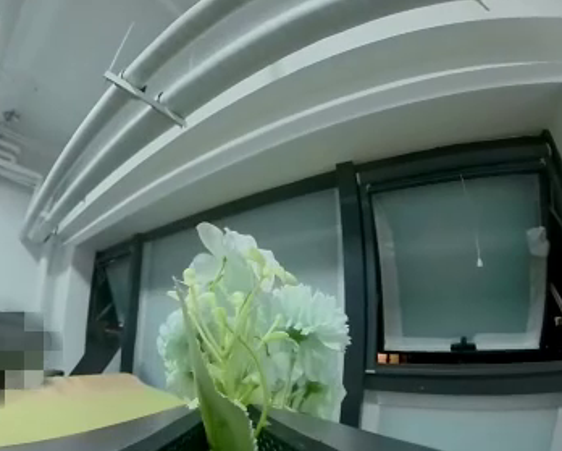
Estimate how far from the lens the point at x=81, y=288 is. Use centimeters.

about 195.2 centimeters

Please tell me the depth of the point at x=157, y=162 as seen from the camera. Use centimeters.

about 135.5 centimeters

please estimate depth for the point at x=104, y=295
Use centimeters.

about 211.0 centimeters

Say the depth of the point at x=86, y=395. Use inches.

about 23.4 inches

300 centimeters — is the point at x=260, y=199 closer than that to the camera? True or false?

true

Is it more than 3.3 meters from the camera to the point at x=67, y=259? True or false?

false

